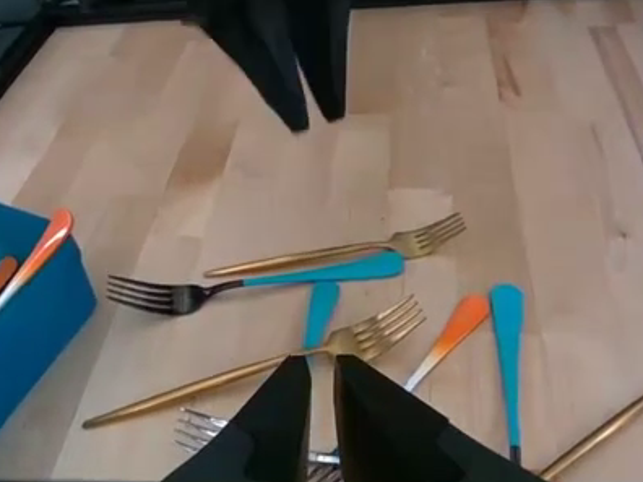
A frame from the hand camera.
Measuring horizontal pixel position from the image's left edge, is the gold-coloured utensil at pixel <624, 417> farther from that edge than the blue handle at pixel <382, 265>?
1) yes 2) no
1) yes
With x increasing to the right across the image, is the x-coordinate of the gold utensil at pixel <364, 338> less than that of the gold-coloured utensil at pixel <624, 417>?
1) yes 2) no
1) yes
